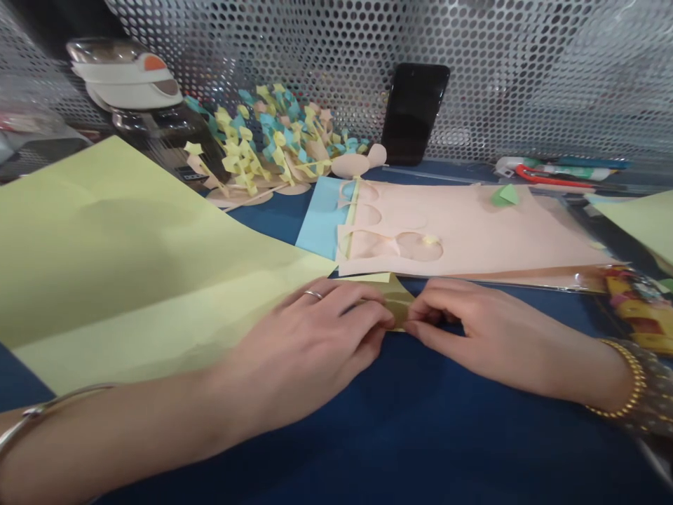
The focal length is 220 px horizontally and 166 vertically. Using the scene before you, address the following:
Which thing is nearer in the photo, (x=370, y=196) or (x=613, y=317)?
(x=613, y=317)

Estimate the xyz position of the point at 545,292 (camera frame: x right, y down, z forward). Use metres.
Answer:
(0.210, 0.054, 0.206)

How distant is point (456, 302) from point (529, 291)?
0.12 m

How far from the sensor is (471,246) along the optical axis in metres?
0.25

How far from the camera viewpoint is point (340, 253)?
24.1 cm

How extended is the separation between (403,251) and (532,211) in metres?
0.22

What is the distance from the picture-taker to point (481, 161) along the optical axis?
0.39 metres

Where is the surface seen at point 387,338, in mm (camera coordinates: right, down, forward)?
(42, 94, 178)

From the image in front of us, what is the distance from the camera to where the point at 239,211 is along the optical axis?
302mm

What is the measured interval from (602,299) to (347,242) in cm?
27.0

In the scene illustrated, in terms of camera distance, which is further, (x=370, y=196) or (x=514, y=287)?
(x=370, y=196)

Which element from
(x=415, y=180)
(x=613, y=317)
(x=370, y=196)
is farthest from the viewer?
(x=415, y=180)

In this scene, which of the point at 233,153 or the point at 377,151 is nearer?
the point at 233,153

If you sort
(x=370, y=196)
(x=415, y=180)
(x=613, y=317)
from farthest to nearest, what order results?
(x=415, y=180)
(x=370, y=196)
(x=613, y=317)

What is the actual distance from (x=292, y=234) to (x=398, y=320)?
17.1cm

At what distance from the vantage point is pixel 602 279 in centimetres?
21.1

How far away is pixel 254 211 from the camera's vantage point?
11.89 inches

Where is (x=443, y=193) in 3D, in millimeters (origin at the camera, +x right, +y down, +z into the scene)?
(163, -120, 324)

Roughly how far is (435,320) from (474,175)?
34.6 cm

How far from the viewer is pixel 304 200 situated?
32.0 cm

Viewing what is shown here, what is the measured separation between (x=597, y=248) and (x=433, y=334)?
0.885 ft

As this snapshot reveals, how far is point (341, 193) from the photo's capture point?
317mm

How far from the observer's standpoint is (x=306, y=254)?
241 millimetres
